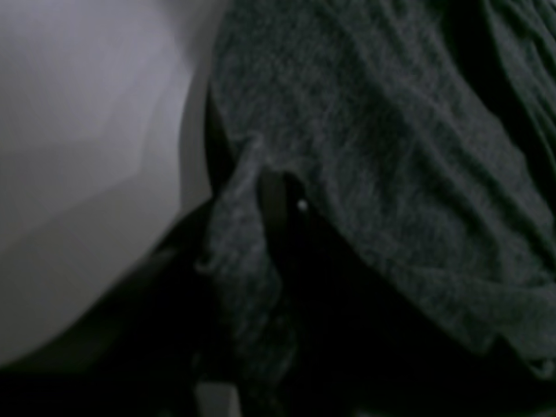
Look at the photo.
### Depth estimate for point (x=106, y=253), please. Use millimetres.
87

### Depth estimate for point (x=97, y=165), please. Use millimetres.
87

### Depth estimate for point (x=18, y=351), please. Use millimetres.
76

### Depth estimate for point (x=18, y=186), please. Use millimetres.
77

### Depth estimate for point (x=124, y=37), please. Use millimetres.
98

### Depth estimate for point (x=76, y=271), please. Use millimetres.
83

